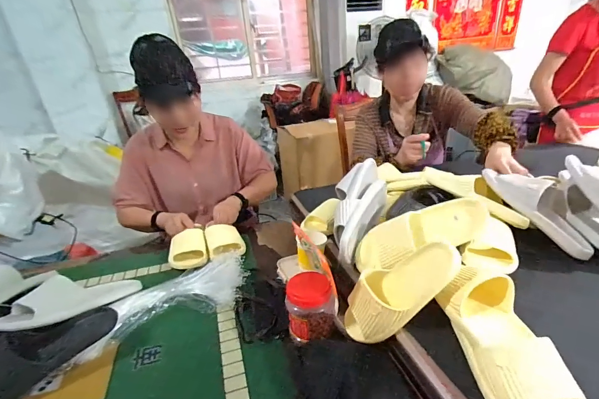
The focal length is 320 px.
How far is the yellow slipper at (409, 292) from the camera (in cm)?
56.3
